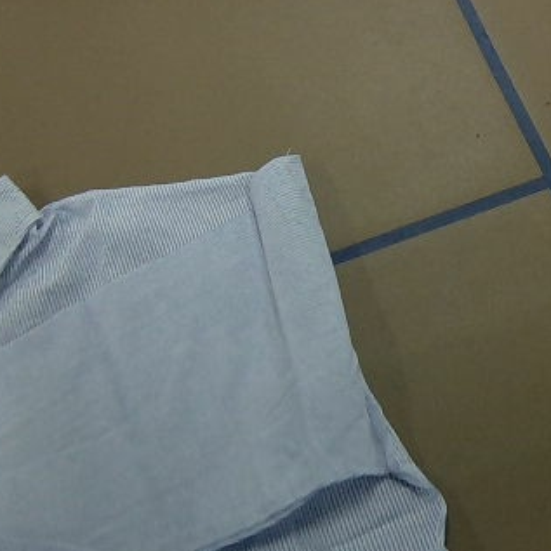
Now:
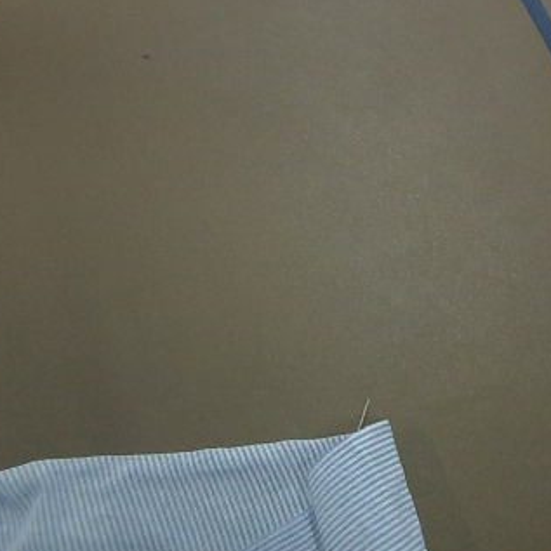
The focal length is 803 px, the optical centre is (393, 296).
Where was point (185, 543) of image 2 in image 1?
[180, 229]
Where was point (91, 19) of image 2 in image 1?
out of view
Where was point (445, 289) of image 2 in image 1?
[342, 84]
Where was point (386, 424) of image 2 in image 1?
[298, 157]
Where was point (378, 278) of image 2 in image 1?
[299, 79]
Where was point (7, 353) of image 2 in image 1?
[71, 133]
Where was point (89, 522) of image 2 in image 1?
[124, 219]
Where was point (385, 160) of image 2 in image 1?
[307, 8]
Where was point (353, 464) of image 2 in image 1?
[275, 174]
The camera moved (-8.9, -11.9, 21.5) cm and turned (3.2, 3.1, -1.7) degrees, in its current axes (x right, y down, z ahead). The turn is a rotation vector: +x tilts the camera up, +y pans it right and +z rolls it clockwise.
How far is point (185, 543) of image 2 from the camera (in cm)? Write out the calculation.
Same point in image 1: (180, 229)
Lens distortion: small
Corrected for the turn = (180, 229) rotated by (-3.2, -3.1, 1.7) degrees = (135, 266)
Shift in y = 266 - 543 = -277 px
Pixels from centre = 266 - 296 = -30 px
Depth = (focal length * move down - pixels from centre * move ahead) / shift = (803 * (-11.9) - (-30) * 21.5) / (-277) = (-9555.7 - (-645)) / (-277) = -8910.7 / (-277) = 32.2 cm
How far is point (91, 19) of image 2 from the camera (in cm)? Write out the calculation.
Same point in image 1: out of view, so can't triangulate
Depth by eye: about 45.4 cm
